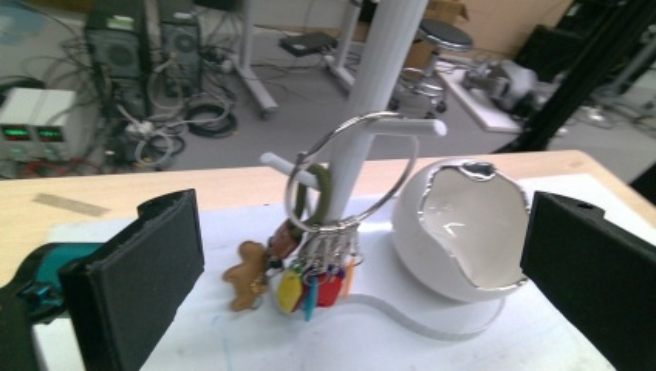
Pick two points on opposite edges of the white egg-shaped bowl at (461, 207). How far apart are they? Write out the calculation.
Actual size ≈ 12.3 cm
Edge pixels: (460, 159), (460, 300)
Size in pixels = 300 - 159 = 141 px
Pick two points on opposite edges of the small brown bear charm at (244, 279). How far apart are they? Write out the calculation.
Actual size ≈ 5.5 cm
Edge pixels: (244, 241), (244, 308)
Size in pixels = 308 - 241 = 67 px
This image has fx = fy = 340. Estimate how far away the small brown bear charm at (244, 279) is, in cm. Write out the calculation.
Depth = focal length * actual size / size in pixels = 340 * 5.5 / 67 = 27.9 cm
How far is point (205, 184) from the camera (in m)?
0.389
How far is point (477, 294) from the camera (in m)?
0.277
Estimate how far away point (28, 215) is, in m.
0.311
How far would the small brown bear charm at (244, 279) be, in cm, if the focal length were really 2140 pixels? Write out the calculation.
Depth = focal length * actual size / size in pixels = 2140 * 5.5 / 67 = 175.7 cm
